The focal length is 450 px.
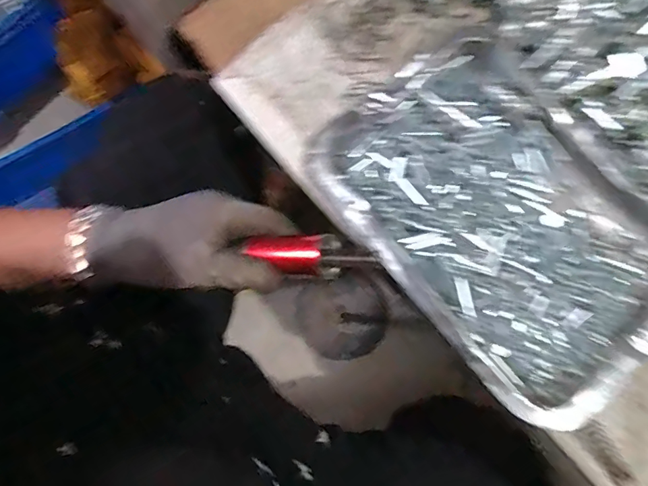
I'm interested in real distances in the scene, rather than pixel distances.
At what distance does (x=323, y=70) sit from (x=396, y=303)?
23.34 inches

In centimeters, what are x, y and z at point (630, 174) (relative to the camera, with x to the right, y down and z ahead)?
(21.6, -4.9, 32.0)

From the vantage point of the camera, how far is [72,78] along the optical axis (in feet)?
2.746

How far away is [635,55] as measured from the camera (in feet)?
1.023

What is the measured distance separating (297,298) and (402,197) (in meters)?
0.604

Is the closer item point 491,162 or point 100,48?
point 491,162

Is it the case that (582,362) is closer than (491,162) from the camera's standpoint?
Yes

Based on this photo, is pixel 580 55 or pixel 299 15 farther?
pixel 299 15

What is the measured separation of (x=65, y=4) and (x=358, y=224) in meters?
0.738

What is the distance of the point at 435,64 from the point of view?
1.125ft

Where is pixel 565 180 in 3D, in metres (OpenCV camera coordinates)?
(0.187, -0.048, 0.349)

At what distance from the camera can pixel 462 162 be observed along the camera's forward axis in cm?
33.8

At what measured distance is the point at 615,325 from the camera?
31.5 centimetres

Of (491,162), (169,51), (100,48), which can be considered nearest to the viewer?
(491,162)

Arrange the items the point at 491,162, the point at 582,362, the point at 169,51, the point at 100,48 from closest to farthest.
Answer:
the point at 582,362, the point at 491,162, the point at 169,51, the point at 100,48

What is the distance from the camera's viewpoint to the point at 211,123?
0.455 meters

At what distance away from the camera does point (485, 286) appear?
12.66 inches

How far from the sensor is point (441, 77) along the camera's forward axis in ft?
1.134

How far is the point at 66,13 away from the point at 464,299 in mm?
813

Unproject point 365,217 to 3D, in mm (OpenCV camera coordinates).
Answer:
(29, -18, 316)

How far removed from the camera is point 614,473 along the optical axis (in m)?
0.312

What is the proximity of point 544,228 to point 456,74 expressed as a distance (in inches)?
5.32

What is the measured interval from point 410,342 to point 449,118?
587 mm
